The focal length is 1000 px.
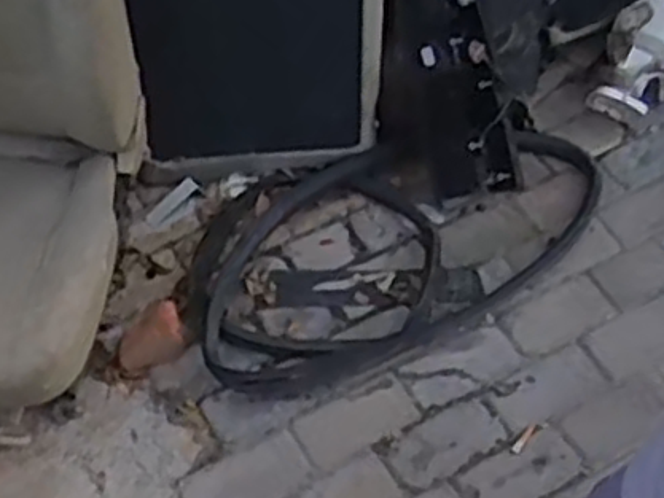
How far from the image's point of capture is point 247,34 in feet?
5.659

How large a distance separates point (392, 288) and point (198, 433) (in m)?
0.424

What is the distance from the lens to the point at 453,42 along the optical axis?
5.723 feet

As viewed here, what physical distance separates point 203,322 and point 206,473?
25.7 cm

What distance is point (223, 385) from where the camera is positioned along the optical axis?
63.88 inches

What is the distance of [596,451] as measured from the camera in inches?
63.52

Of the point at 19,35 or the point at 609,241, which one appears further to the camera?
the point at 609,241

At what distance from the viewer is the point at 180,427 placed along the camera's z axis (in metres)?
1.608

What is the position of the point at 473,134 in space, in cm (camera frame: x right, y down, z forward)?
(25.3, -20.7, 182.8)

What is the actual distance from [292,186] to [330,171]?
7.8 cm

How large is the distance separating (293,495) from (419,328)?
343 mm

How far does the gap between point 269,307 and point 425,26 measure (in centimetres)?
55.5

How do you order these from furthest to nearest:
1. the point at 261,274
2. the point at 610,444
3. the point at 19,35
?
the point at 261,274 → the point at 610,444 → the point at 19,35

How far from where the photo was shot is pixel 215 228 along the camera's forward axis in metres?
1.844

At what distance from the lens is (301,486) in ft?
5.134

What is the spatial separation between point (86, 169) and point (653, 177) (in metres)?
1.032

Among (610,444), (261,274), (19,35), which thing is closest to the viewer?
(19,35)

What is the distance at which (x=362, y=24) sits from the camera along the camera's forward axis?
5.736 ft

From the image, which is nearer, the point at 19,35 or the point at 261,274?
the point at 19,35

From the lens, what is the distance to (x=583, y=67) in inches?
77.37

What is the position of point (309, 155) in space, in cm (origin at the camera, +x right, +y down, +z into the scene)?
(-4.3, -17.5, 186.5)

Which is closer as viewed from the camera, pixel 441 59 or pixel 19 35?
pixel 19 35

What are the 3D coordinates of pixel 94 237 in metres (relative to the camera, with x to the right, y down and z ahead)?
(-0.360, -0.017, 1.502)
